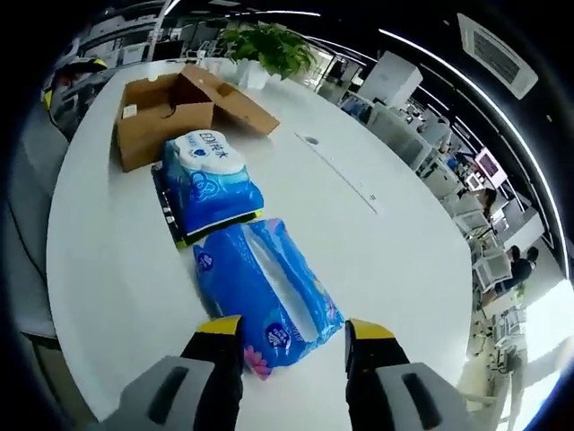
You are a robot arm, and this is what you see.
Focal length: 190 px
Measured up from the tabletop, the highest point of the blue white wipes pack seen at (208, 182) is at 0.07 m.
